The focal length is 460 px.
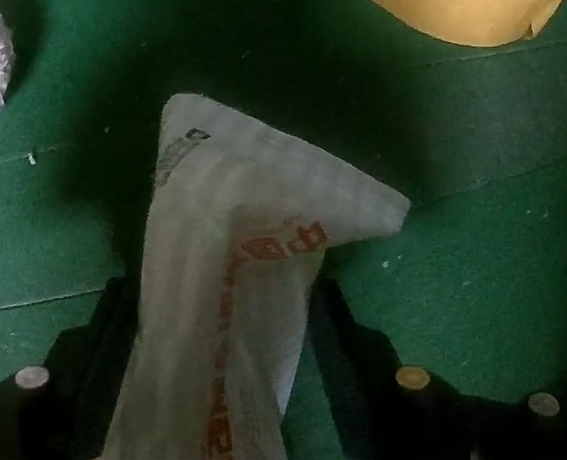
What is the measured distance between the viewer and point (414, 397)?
77 mm

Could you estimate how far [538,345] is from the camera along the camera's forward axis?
15.2 cm

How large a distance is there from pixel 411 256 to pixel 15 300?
0.447 feet

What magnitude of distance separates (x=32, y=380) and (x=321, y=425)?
0.097m

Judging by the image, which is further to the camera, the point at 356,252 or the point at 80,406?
the point at 356,252

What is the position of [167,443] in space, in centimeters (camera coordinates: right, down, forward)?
(-2.5, 5.1, 9.6)

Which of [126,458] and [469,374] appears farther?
[469,374]

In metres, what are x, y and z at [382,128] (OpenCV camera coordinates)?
(0.037, -0.037, 0.164)

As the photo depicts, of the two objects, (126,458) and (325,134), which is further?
(325,134)

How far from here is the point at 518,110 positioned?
0.567ft

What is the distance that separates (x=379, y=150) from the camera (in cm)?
16.2

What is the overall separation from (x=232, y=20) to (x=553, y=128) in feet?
0.481

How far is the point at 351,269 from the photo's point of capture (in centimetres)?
15.1

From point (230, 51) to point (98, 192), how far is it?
73mm

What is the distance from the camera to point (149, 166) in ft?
0.495

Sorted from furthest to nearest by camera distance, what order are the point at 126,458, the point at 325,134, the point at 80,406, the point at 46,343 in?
the point at 325,134, the point at 46,343, the point at 126,458, the point at 80,406

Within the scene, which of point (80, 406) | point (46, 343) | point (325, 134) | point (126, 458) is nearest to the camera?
point (80, 406)

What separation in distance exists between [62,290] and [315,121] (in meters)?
0.106

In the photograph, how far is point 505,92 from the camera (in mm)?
174

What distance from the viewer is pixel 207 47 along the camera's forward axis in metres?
0.163

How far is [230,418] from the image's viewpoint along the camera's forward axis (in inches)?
3.92

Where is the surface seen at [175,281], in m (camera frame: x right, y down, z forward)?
(-0.024, 0.012, 0.102)
